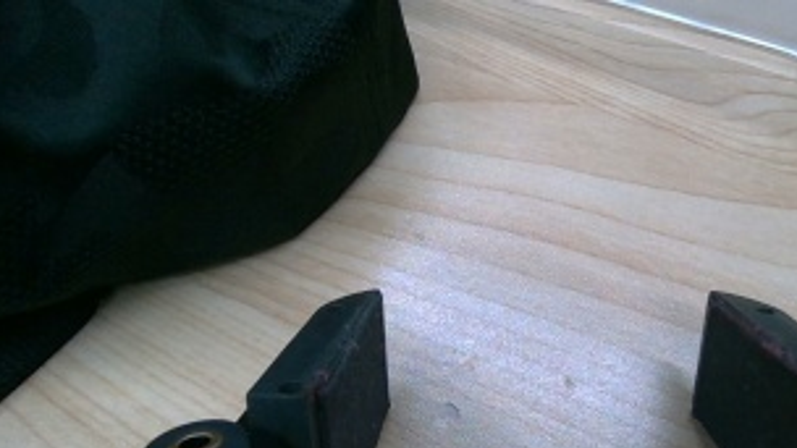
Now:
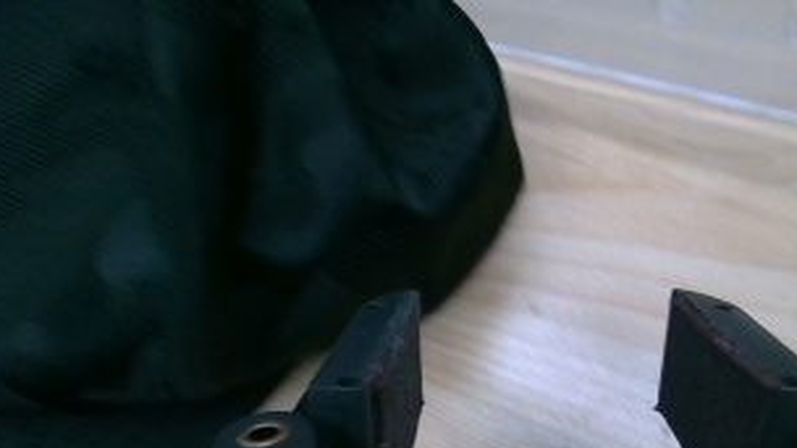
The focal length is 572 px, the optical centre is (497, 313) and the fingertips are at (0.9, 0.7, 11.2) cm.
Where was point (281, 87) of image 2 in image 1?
out of view
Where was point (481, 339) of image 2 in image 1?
[348, 269]
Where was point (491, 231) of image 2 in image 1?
[374, 146]
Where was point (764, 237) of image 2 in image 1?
[692, 161]
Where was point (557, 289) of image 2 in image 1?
[447, 213]
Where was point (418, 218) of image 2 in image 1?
[250, 97]
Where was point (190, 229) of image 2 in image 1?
out of view
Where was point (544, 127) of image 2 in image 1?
[444, 30]
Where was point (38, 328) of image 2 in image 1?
out of view
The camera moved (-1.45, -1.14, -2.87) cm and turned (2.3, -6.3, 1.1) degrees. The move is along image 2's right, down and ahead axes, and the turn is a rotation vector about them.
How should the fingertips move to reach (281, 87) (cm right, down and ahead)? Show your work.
Match in image 1: out of view, so can't triangulate
Depth by eye ~ 13.2 cm
Right of the camera = (x - centre x) * depth / focal length = (281 - 497) * 13.2 / 572 = -5.0 cm
Down from the camera = (y - centre y) * depth / focal length = (87 - 313) * 13.2 / 572 = -5.2 cm
Offset = (right, down, depth) - fingertips = (-5.0, -5.2, 13.2) - (0.9, 0.7, 11.2) = (-5.9, -5.9, 2.0) cm
Between the fingers? no
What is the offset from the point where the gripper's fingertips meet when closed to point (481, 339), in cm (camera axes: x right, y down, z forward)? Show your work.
Match in image 1: (348, 269)
Lens distortion: small
Without the rotation = (348, 269) rotated by (-2.3, 6.3, -1.1) degrees = (413, 295)
Shift in x = 413 - 481 = -68 px
Pixels from centre = 413 - 497 = -84 px
Depth = (focal length * move right - pixels from centre * move ahead) / shift = (572 * (-1.45) - (-84) * (-2.87)) / (-68) = (-829.4 - 241.08) / (-68) = -1070.48 / (-68) = 15.7 cm
Right of the camera = (x - centre x) * depth / focal length = (481 - 497) * 15.7 / 572 = -0.4 cm
Down from the camera = (y - centre y) * depth / focal length = (339 - 313) * 15.7 / 572 = 0.7 cm
Offset = (right, down, depth) - fingertips = (-0.4, 0.7, 15.7) - (0.9, 0.7, 11.2) = (-1.3, 0.0, 4.5) cm
Between the fingers? no
